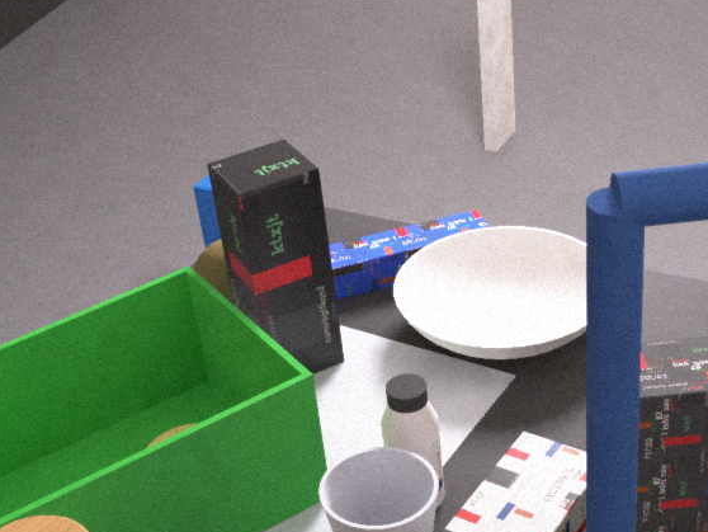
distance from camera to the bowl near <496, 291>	117.8 centimeters
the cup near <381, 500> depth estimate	90.6 centimeters
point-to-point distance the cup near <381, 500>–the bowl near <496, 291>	32.9 centimeters
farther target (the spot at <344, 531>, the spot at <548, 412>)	The spot at <548, 412>
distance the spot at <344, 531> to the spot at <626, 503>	37.0 centimeters
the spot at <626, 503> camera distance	49.5 centimeters
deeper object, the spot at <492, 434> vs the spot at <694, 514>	The spot at <492, 434>
